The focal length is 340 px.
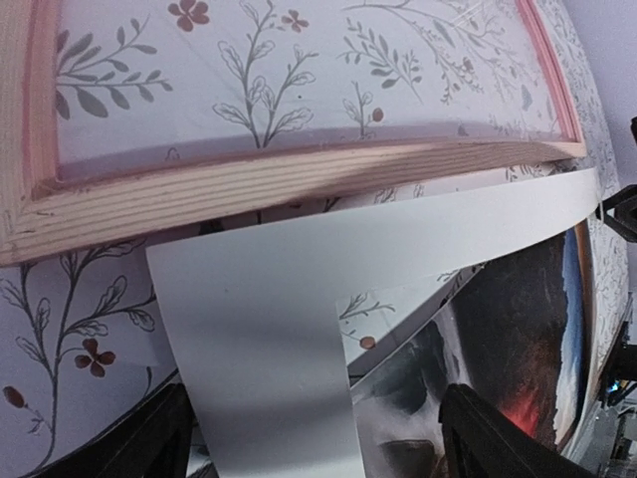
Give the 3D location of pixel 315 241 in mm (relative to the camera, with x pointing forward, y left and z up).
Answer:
(112, 0, -2)

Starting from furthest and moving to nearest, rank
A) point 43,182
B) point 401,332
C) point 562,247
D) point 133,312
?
point 562,247, point 401,332, point 133,312, point 43,182

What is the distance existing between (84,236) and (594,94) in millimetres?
708

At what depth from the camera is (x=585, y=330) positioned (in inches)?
10.85

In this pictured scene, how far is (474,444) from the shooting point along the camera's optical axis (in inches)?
2.80

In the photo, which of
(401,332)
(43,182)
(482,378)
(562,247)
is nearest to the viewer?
(43,182)

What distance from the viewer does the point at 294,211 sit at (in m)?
0.119

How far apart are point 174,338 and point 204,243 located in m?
0.031

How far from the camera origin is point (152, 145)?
0.318 feet

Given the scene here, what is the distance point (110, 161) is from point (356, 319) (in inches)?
4.15

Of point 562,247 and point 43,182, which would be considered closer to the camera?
point 43,182

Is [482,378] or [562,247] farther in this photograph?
[562,247]

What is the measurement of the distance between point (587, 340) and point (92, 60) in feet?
1.513

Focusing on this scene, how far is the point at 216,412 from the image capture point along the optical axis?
0.100m

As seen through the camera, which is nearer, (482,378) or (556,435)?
(482,378)

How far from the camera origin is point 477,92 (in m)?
0.191

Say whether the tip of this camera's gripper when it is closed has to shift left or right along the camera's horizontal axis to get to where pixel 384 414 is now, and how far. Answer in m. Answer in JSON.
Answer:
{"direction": "right", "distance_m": 0.029}

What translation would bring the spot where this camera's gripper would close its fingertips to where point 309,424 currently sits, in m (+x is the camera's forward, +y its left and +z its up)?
(0.017, 0.003, -0.018)

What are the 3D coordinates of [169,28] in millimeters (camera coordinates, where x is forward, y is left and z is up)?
(100, 53, 74)

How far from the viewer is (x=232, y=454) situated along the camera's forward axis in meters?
0.100

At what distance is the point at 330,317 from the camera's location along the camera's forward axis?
4.46 inches

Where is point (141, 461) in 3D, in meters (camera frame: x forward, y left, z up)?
(0.062, 0.042, -0.055)

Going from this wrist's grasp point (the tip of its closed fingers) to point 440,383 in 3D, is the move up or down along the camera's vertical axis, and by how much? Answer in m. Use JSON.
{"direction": "down", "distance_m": 0.021}

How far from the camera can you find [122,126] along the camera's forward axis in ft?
0.302

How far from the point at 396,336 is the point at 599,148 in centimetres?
49.9

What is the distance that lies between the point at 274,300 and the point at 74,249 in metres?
0.063

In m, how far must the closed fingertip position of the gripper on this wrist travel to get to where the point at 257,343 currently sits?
0.028
